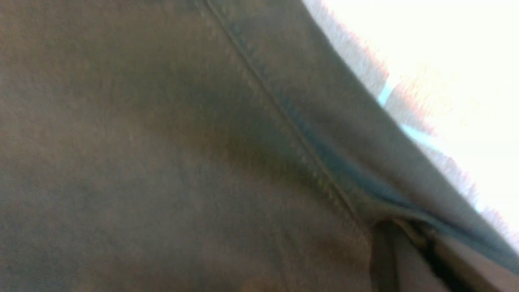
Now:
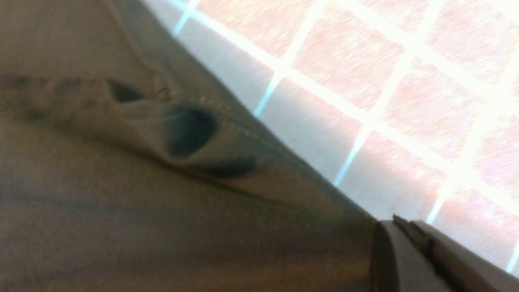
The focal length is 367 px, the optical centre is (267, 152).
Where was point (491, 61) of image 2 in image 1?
out of view
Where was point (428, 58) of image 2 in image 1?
out of view
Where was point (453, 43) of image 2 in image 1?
out of view
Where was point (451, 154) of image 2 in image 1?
out of view
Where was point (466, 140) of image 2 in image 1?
out of view
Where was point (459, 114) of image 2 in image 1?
out of view
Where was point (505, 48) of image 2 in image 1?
out of view
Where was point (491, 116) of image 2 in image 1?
out of view
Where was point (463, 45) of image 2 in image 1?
out of view
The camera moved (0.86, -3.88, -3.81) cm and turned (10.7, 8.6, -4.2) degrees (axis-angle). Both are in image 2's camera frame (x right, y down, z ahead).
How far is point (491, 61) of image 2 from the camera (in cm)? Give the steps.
Same point in image 1: out of view, so can't triangulate
Estimated depth ≈ 17.2 cm
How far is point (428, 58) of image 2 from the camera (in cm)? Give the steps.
Same point in image 1: out of view, so can't triangulate
Estimated depth ≈ 16.9 cm
